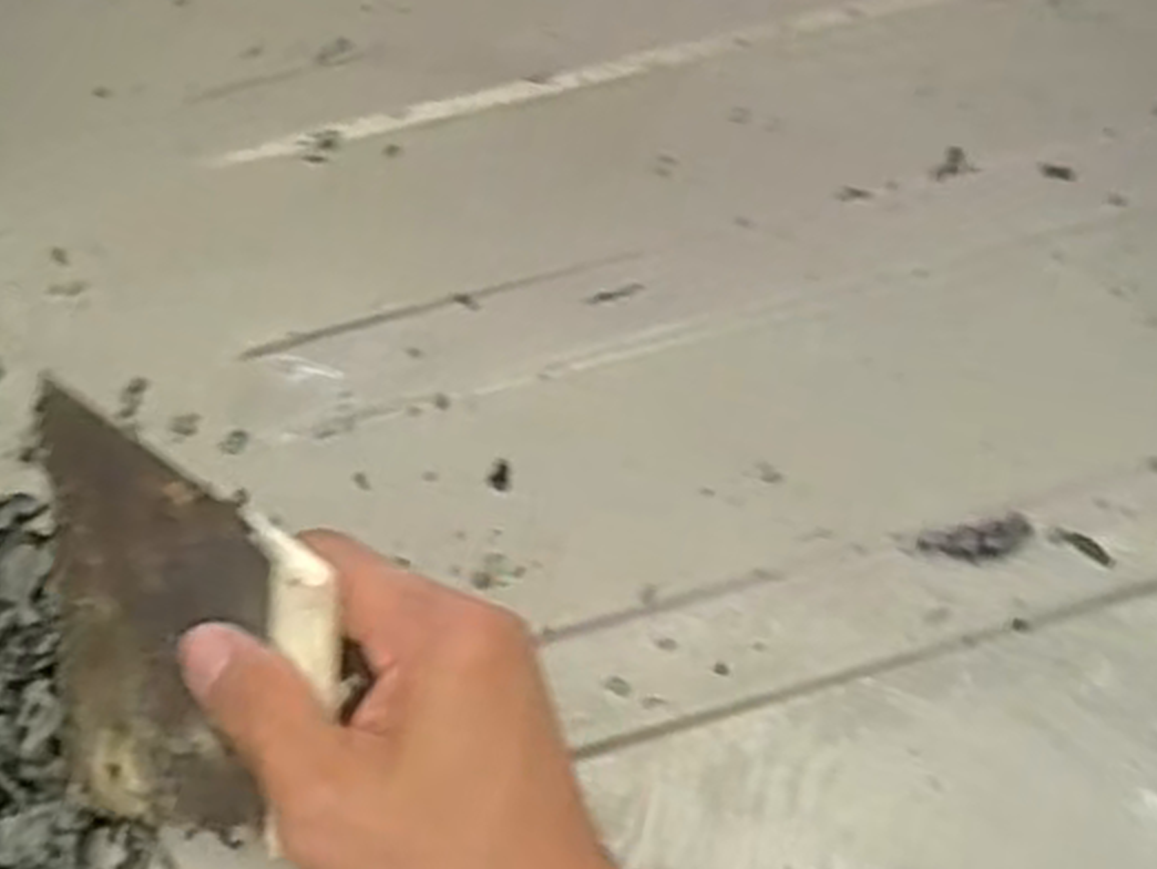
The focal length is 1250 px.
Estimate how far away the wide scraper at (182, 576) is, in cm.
34.1
